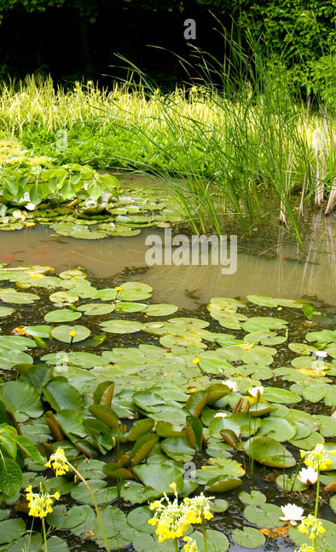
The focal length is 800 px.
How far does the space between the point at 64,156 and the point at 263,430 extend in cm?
476

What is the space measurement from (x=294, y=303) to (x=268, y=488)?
1.77m

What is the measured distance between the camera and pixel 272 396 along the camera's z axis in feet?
9.74

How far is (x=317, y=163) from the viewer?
5621 mm

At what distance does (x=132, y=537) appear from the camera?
86.8 inches

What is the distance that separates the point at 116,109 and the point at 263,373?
18.4 feet

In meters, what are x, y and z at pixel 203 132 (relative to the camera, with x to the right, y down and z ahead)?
(0.26, -1.03, 5.72)

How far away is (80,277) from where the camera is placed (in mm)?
4474

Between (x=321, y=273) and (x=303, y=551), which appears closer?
(x=303, y=551)

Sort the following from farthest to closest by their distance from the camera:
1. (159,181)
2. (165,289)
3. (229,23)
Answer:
(229,23), (159,181), (165,289)

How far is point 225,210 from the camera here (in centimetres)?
560

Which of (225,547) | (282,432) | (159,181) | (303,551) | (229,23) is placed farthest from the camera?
(229,23)

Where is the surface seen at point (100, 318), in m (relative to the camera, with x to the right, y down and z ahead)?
(-0.32, 0.20, 3.83)

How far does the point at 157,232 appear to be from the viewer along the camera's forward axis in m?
5.48

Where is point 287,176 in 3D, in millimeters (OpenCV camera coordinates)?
(807, -666, 5340)

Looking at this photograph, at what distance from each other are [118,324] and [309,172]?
253 centimetres

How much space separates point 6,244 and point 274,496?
3.32 metres

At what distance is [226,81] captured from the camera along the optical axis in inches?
228

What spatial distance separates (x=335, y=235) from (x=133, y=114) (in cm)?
321

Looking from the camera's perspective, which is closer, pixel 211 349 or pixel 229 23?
pixel 211 349

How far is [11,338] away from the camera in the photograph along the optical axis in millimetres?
3358

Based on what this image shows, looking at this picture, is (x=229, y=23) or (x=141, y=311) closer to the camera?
(x=141, y=311)

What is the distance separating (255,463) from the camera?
2.63m
